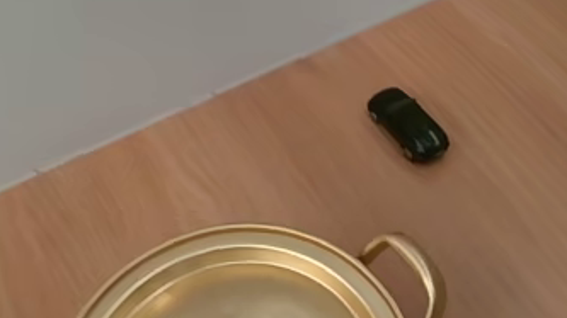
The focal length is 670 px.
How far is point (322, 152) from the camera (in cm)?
45.9
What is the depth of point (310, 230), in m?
0.424
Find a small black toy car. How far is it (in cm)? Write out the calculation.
Position in the image: (397, 113)
Edge pixels: (393, 140), (423, 109)
Span in pixels = √((423 - 393)² + (140 - 109)²) = 43 px
True span ≈ 2.9 cm
Depth = focal length × true span / span in pixels = 670 × 2.9 / 43 = 45.2 cm
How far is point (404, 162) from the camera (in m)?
0.448
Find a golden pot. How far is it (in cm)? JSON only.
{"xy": [235, 283], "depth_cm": 32.3}
